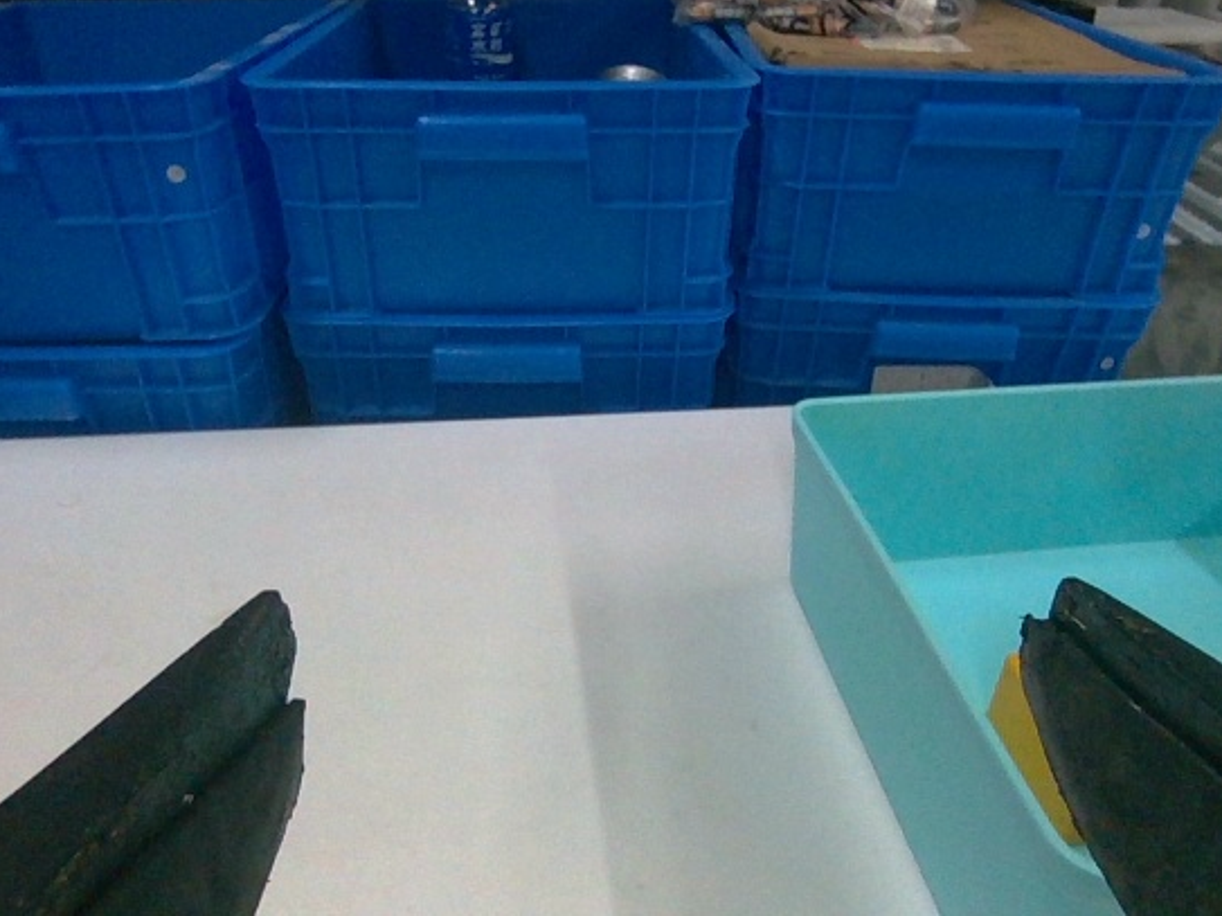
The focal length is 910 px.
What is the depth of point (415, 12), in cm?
88.3
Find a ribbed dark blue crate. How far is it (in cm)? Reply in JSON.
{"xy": [559, 190], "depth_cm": 57.9}
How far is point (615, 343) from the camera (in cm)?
63.7
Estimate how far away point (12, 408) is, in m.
0.583
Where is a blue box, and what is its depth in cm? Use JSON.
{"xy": [403, 365], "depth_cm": 64.1}
